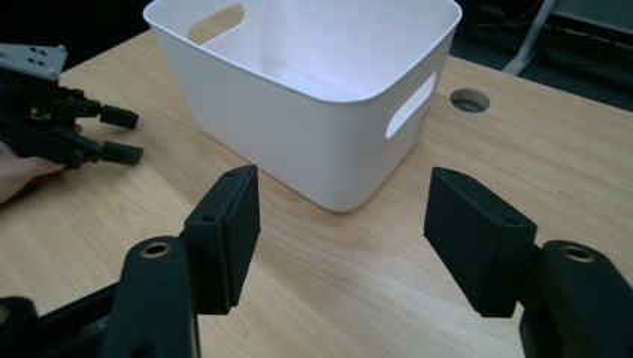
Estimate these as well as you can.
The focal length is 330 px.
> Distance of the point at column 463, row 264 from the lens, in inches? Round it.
3 in
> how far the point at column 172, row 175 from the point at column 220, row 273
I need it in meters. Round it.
0.33 m
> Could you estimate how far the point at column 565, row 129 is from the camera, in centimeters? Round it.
38 cm
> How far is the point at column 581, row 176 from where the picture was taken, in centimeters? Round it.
34 cm
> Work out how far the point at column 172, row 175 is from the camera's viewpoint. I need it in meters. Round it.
0.37 m
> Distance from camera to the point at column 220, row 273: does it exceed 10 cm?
no
